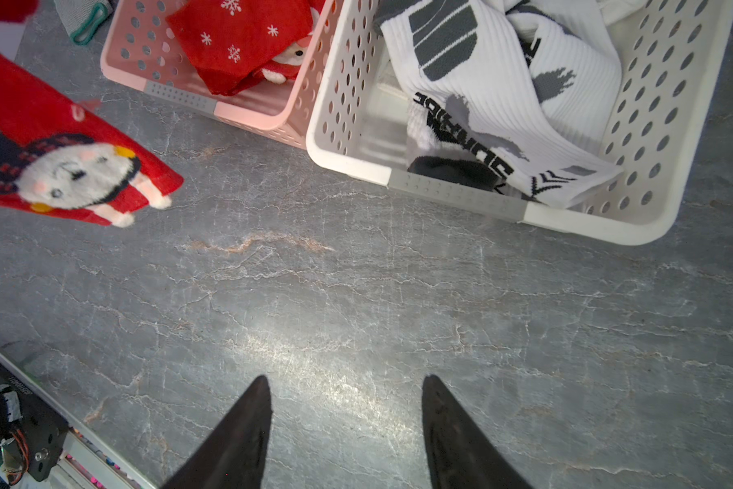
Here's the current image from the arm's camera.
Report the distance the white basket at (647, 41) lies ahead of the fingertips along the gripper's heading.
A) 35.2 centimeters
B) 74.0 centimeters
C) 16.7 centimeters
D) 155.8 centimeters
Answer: C) 16.7 centimeters
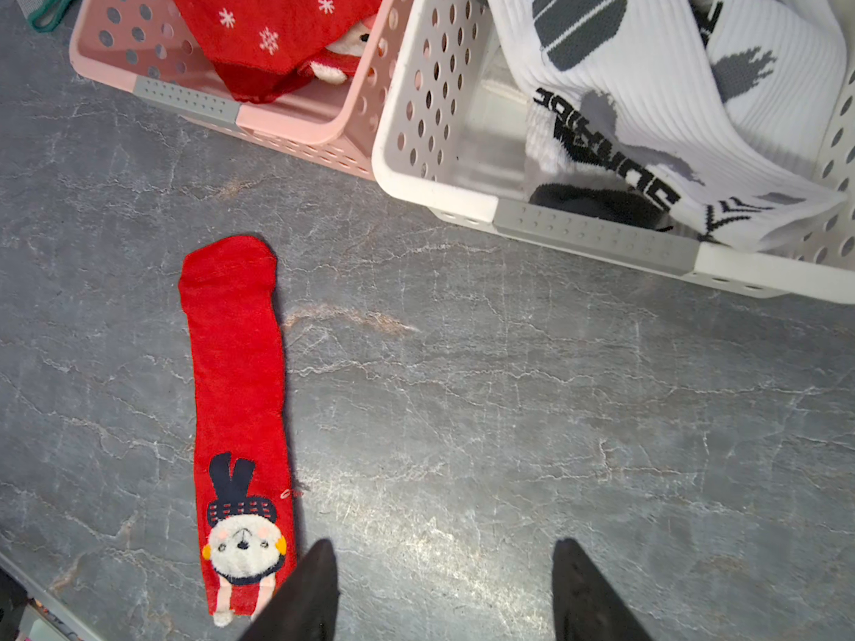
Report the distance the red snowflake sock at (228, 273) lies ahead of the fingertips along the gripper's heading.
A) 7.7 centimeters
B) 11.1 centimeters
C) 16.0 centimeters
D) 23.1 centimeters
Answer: D) 23.1 centimeters
